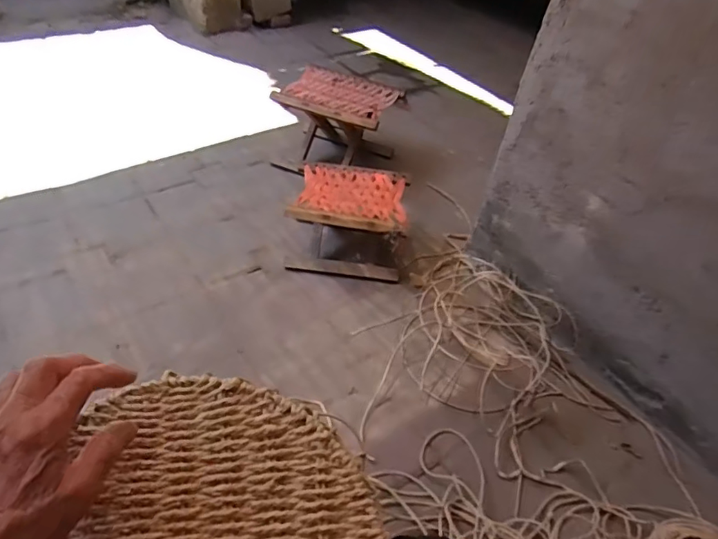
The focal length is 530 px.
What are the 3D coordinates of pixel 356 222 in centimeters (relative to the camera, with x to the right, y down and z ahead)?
(-0.7, -10.7, 120.5)

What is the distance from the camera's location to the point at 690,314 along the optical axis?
38.61 inches

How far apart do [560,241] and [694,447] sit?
1.573 ft

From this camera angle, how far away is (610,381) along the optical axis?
117.9 centimetres

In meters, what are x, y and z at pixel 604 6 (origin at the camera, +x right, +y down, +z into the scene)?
(0.416, -0.446, 0.913)

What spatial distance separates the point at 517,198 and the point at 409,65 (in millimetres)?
1491

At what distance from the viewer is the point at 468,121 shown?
2105mm

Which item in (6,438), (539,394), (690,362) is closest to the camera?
(6,438)

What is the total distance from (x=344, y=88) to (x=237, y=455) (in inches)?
54.96

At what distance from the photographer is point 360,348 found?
3.829 ft

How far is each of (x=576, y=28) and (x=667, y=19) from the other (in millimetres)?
154

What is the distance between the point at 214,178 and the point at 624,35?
110.9 centimetres

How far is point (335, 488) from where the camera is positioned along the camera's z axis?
0.381 meters

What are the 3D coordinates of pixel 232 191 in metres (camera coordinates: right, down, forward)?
(-0.374, -0.230, 1.530)

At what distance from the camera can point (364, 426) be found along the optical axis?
1.015 m

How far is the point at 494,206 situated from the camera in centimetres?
128.6

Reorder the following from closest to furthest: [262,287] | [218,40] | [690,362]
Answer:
[690,362] < [262,287] < [218,40]

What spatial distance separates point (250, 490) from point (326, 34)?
2.723 meters

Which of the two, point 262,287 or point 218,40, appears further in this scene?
point 218,40

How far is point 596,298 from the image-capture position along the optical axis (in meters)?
1.143

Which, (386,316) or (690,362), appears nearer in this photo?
(690,362)

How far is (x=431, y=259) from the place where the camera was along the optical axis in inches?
55.50

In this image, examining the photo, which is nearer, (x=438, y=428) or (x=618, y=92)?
(x=618, y=92)
